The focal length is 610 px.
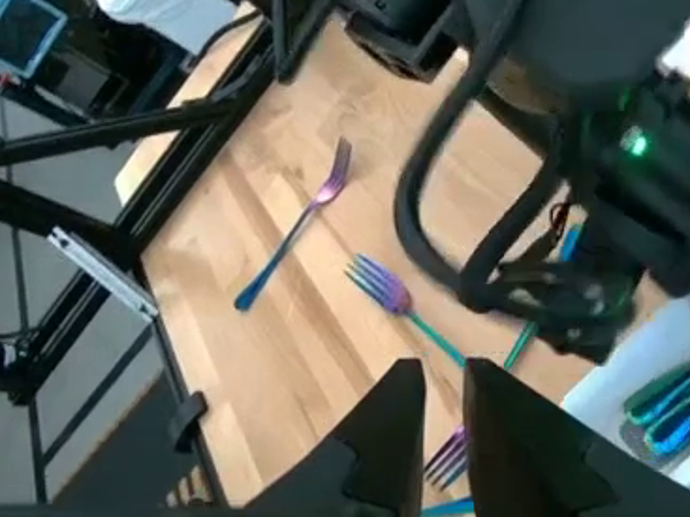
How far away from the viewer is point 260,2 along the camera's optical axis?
695mm

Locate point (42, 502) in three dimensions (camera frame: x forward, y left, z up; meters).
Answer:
(2.536, 1.235, -1.001)

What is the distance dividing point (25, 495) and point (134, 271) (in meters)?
2.433

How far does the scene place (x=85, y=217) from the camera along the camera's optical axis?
75.7cm

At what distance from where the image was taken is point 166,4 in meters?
2.131

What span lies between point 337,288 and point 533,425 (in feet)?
1.546

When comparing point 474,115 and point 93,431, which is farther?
point 93,431

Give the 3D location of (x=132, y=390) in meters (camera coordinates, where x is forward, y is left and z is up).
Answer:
(2.454, 0.837, -0.523)

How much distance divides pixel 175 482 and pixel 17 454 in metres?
2.748

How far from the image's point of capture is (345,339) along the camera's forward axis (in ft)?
1.699

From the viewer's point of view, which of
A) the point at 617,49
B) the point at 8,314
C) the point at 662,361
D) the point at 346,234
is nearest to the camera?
the point at 617,49

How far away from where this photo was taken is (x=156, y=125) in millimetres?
720

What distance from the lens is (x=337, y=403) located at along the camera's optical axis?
49.9cm

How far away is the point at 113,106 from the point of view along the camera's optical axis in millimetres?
2923

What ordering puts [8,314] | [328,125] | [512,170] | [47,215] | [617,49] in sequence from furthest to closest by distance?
[8,314] > [47,215] > [328,125] > [512,170] > [617,49]

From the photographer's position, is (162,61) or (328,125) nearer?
(328,125)

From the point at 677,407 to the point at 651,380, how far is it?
19 mm

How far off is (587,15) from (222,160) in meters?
0.629

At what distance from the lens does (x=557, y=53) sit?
16.7cm

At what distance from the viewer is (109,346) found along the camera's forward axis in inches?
106.21

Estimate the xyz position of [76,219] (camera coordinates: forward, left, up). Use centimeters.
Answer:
(74.9, 32.0, 4.7)

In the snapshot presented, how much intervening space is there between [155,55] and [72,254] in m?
2.415

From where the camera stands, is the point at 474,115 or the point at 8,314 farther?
the point at 8,314
